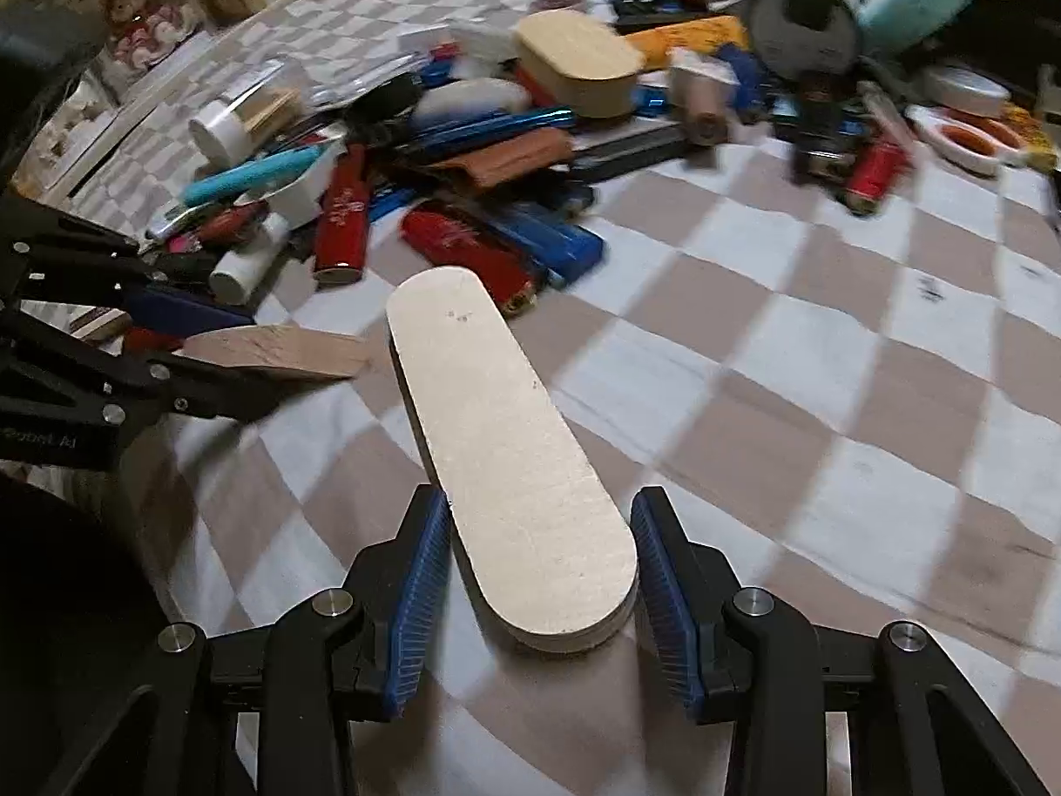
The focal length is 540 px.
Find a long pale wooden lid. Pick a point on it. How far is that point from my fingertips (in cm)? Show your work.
Where the fingertips would meet: pixel (546, 512), depth ≈ 12.9 cm
Long pale wooden lid: pixel (501, 452), depth ≈ 12.2 cm
Ahead = object depth - fingertip depth = 12.2 - 12.9 = -0.7 cm
Right of the fingertips ≈ -1.0 cm
Down from the fingertips ≈ -1.6 cm
Distance = √(ahead² + right² + down²) = √((-0.7)² + (-1.0)² + (-1.6)²) = 2.0 cm
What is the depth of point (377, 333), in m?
0.19
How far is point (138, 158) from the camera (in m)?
0.36
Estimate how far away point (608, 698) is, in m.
0.10
